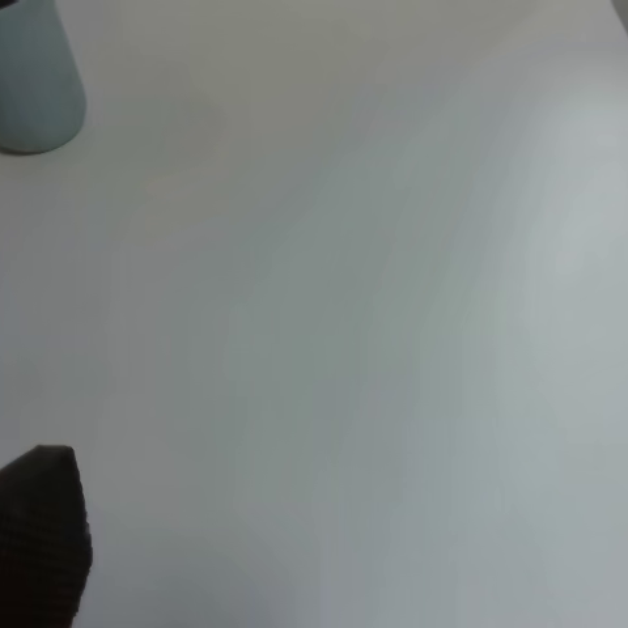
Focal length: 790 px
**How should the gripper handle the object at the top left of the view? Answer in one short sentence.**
Grip it gently by its sides and keep it upright in case it holds something.

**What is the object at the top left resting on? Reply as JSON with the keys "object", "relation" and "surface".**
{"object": "pale blue-green cup-like object", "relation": "on", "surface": "plain whitish surface"}

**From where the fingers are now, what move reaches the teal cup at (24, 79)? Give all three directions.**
To land the fingertips on the teal cup at (24, 79), translate the gripper 18.6 cm left, 3.3 cm up and 31.0 cm forward.

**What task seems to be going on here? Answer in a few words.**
Possibly reaching for a cup-like object

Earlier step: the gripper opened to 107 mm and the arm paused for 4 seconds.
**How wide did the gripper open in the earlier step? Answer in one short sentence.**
The gripper opened to 107 mm.

